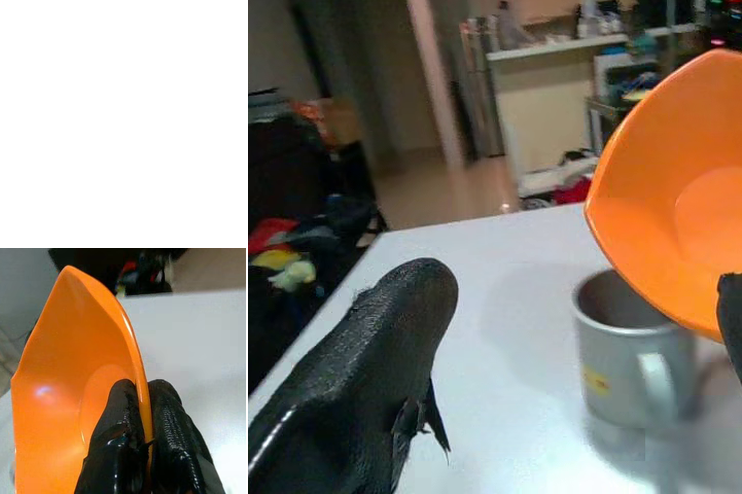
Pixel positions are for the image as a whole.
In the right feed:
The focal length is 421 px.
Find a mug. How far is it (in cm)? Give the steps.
Pixel: (631, 351)
Endpoints: (579, 355), (698, 342)
Span in the image = sqrt((698 - 579)^2 + (355 - 342)^2) = 120 px
Physical span ≈ 7.6 cm
Depth = focal length * physical span / span in the image = 421 * 7.6 / 120 = 26.7 cm
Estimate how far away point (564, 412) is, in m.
0.301
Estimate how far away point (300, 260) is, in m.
1.084
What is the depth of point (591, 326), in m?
0.256
